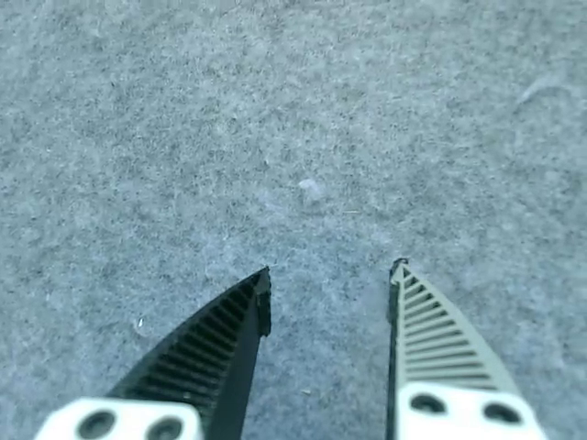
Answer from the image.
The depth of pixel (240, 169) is 16.0 cm.
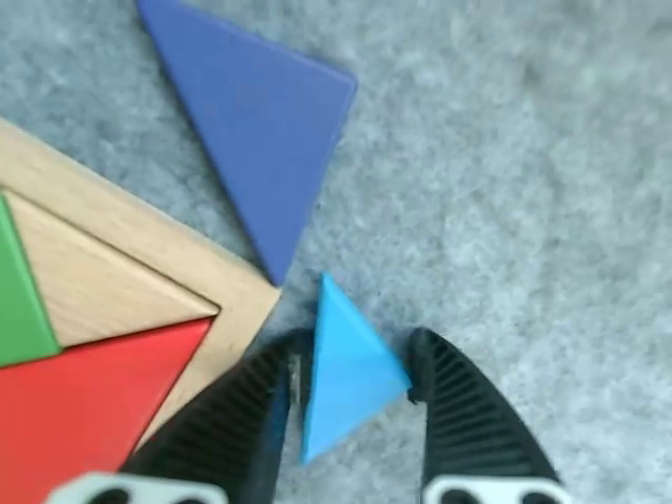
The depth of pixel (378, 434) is 12.5 cm.
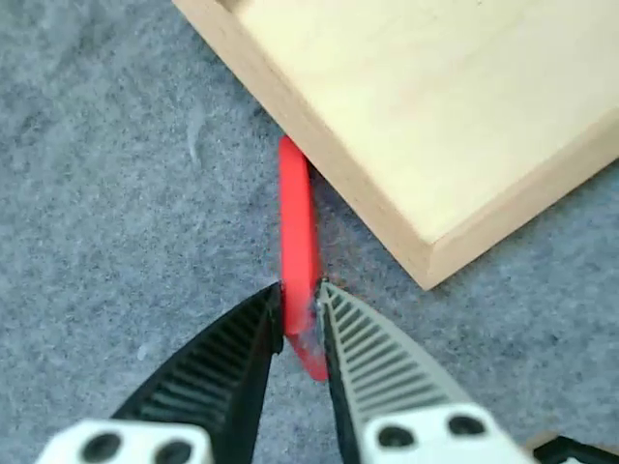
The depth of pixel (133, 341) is 17.5 cm.
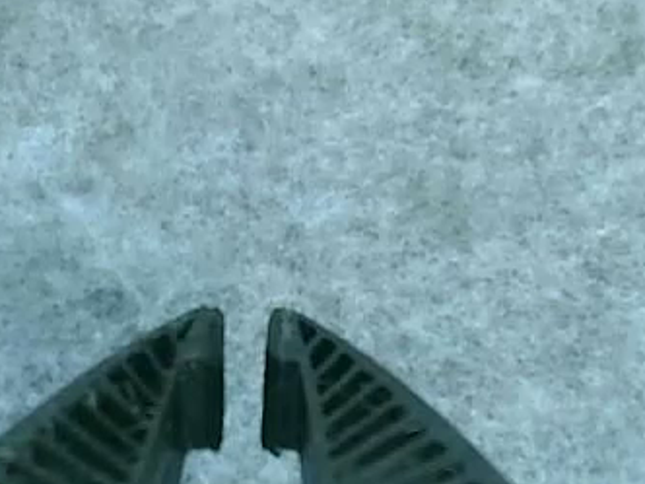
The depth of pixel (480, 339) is 15.2 cm.
